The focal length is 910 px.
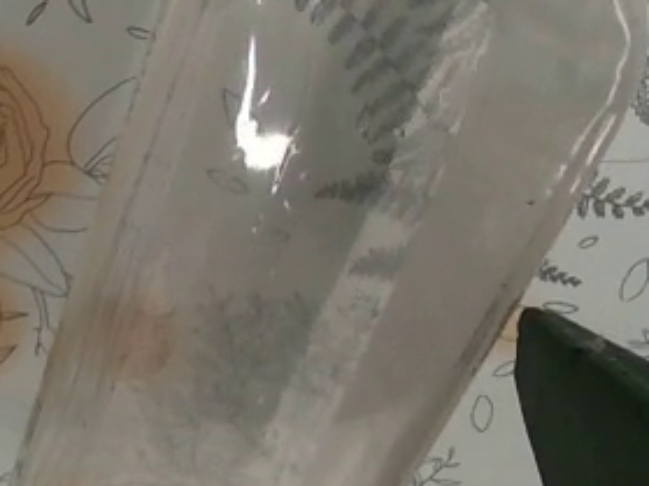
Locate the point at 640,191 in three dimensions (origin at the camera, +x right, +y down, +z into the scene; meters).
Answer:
(0.064, -0.011, 0.193)

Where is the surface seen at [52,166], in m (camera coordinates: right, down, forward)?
(-0.053, -0.015, 0.173)

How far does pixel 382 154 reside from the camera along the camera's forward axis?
0.391 ft

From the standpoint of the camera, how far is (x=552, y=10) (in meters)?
0.12

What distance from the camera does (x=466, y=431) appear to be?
21.8 centimetres

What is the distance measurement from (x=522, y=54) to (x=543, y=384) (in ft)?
0.17

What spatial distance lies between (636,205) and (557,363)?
7.2 cm

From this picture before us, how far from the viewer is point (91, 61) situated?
6.48 inches

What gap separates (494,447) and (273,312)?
0.363 ft

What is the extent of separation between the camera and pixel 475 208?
12.4 cm

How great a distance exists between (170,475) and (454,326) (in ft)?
0.16

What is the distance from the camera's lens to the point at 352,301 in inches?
5.05

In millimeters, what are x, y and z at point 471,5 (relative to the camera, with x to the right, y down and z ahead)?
(18, -29, 112)

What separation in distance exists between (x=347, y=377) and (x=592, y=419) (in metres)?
0.03

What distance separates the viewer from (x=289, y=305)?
0.13 meters

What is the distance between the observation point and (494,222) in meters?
0.13

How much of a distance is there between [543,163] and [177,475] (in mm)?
71

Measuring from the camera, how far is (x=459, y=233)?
0.13m
